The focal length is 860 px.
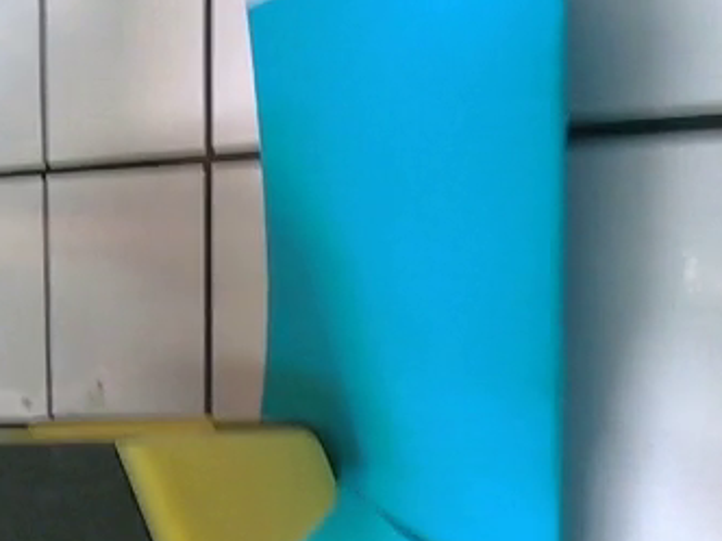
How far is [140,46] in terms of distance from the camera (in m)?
0.24

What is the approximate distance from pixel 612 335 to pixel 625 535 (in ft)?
0.10

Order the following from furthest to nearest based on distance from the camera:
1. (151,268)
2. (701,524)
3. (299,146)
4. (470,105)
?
(151,268)
(299,146)
(470,105)
(701,524)

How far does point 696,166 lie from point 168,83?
0.15 m

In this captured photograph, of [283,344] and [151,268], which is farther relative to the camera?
[151,268]

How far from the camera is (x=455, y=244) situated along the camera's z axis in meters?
0.15

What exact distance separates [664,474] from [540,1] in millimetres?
73

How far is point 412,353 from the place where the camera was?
155mm

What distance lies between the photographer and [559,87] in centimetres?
12.8

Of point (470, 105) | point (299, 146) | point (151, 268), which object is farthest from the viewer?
point (151, 268)

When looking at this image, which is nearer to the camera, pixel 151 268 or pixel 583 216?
pixel 583 216

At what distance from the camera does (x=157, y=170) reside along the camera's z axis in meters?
0.23

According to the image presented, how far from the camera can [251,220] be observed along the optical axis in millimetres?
201

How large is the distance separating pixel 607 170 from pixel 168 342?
0.14 meters

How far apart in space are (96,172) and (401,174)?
13.7cm

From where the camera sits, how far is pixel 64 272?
0.918 ft

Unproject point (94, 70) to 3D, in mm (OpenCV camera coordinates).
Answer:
(-78, -59, 259)

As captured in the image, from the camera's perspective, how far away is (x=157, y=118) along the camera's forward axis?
23.2cm

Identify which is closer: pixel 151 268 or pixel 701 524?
pixel 701 524

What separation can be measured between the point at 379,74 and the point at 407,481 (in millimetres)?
74

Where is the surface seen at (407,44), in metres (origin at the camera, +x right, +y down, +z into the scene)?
(0.008, -0.039, 0.149)

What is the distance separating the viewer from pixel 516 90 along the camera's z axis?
0.438 feet

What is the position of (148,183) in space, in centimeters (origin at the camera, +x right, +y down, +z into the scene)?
(-5.7, -2.3, 23.7)
